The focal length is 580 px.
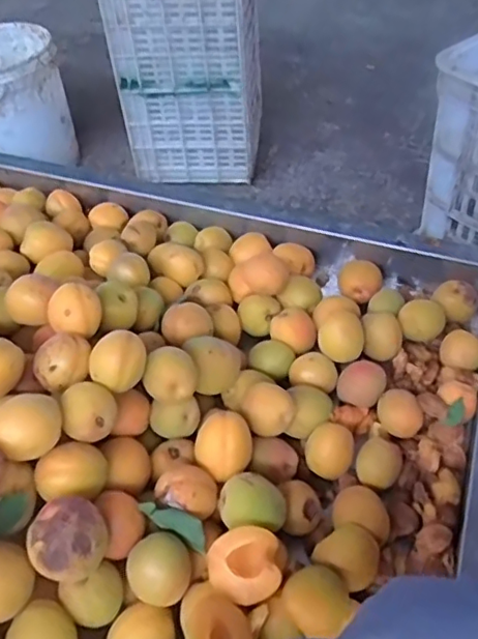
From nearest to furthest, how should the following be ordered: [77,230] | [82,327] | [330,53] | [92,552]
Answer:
[92,552], [82,327], [77,230], [330,53]

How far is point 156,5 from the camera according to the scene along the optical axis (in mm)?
1016

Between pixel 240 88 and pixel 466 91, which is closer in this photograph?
pixel 466 91

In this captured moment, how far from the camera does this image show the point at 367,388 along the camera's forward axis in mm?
496

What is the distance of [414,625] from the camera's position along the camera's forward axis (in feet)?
0.824

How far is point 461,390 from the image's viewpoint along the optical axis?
1.559 feet

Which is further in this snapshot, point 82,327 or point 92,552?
point 82,327

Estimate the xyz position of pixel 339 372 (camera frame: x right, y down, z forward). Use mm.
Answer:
(89, 45, 515)

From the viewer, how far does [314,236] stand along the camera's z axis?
1.971 ft

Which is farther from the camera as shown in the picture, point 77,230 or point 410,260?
point 77,230

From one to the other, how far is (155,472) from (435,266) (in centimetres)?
32.7

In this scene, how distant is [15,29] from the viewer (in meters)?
1.323

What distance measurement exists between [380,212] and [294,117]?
380mm

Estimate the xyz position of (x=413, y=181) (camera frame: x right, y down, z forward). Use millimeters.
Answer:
(421, -332, 1362)

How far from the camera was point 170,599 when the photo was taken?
0.390 metres

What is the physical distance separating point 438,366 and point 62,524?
1.070 feet

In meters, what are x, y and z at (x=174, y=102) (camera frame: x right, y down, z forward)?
(-0.136, -0.455, 1.184)

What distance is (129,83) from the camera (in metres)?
1.145

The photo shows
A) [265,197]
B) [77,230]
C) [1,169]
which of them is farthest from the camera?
[265,197]

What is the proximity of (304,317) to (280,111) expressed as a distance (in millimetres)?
1091

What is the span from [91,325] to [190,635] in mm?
219

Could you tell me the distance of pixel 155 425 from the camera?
0.471 meters

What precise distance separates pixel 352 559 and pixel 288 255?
0.290 meters
